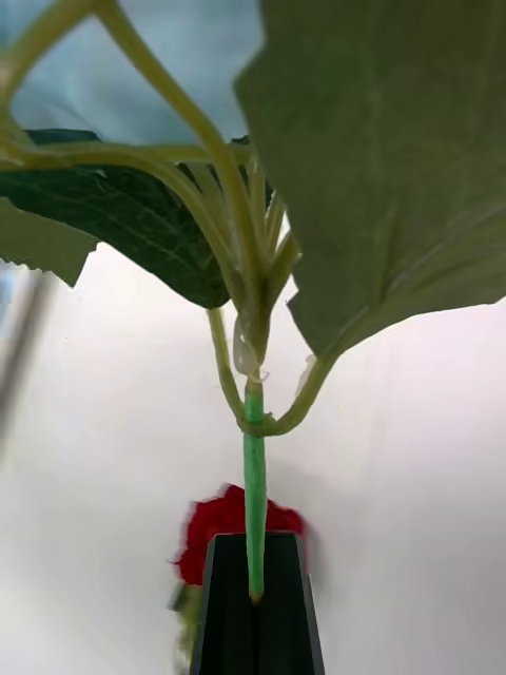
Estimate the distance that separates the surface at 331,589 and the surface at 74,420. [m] about 0.309 meters
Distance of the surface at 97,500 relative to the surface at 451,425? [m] about 0.326 meters
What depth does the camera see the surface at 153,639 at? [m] about 0.332 meters
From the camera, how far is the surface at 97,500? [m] about 0.401 meters
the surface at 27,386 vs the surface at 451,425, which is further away the surface at 27,386
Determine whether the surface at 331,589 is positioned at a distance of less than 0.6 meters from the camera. yes
